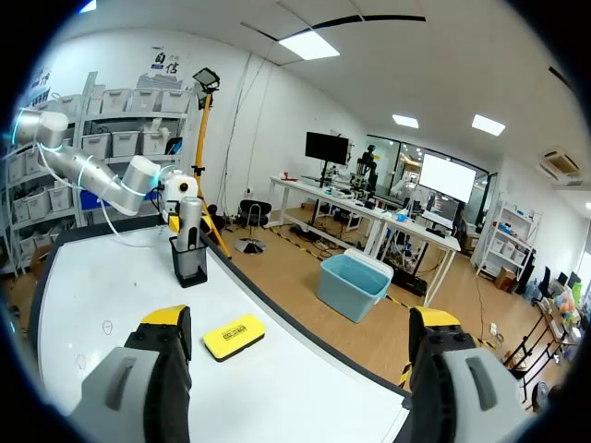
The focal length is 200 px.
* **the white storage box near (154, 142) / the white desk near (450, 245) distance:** 278.7 cm
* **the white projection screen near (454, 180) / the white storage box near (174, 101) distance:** 281.3 cm
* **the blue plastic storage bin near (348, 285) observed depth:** 133.8 cm
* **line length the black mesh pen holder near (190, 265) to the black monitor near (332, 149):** 229.8 cm
